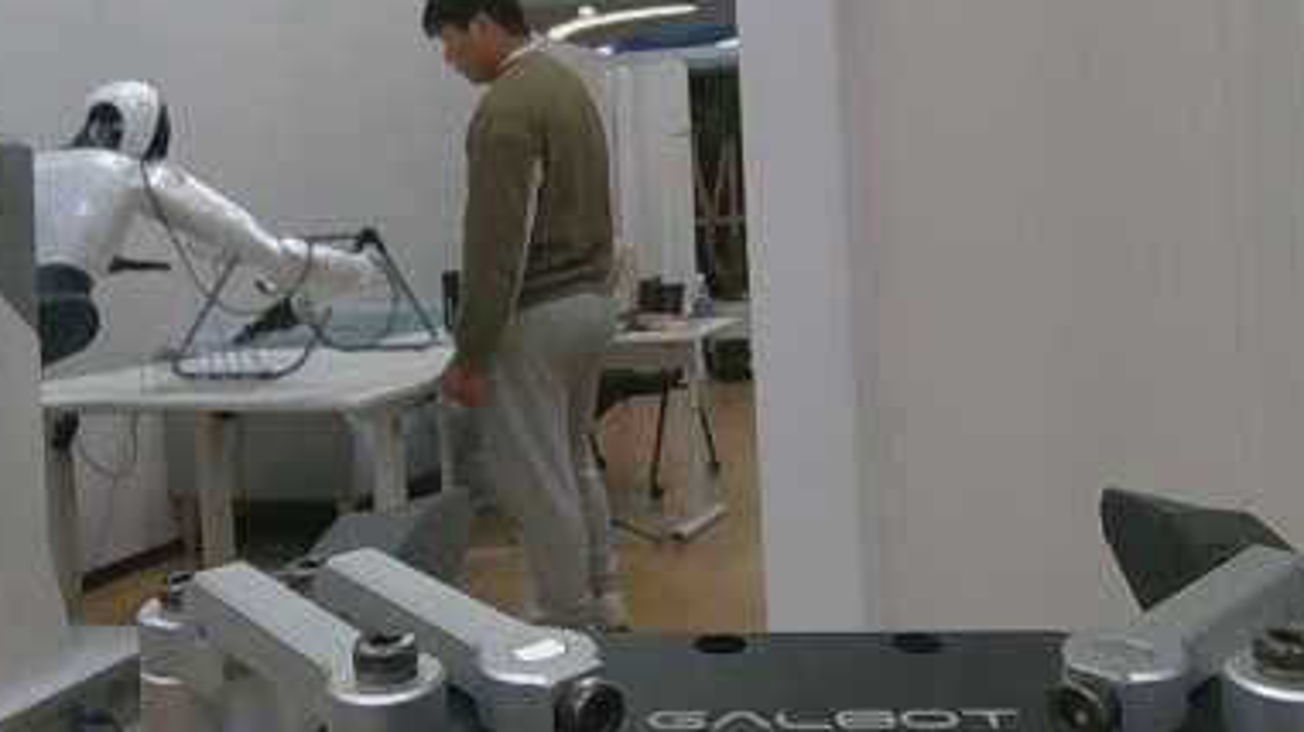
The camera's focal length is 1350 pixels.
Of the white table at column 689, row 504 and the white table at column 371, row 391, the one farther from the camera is the white table at column 689, row 504.
